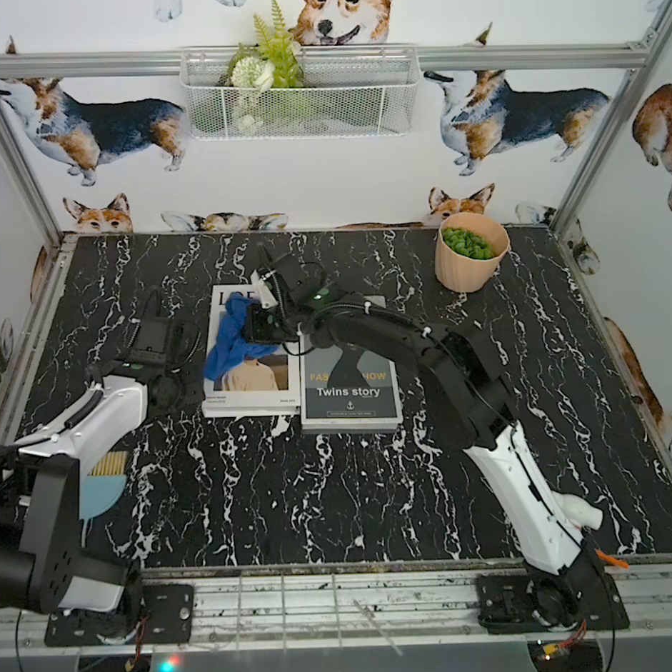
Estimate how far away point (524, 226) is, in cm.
127.4
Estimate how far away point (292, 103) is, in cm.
87.7
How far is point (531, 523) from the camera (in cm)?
64.7
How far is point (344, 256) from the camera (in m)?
1.21
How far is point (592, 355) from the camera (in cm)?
102.9
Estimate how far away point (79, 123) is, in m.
1.05
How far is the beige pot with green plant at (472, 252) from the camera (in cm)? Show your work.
Edge pixels: (472, 211), (472, 292)
Physical size ≈ 17.0 cm
Size in pixels = 292 - 211 = 81 px
Focal length ≈ 530 px
Distance = focal length * physical size / size in pixels = 530 * 17.0 / 81 = 111.2 cm
